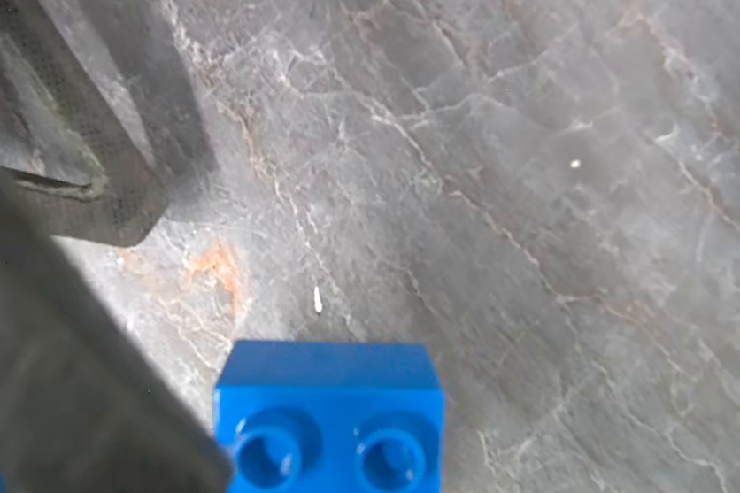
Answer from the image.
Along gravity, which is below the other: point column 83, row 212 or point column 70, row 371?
Point column 83, row 212.

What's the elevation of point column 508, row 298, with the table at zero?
Roughly 0.0in.

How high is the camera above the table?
Roughly 5.9in.

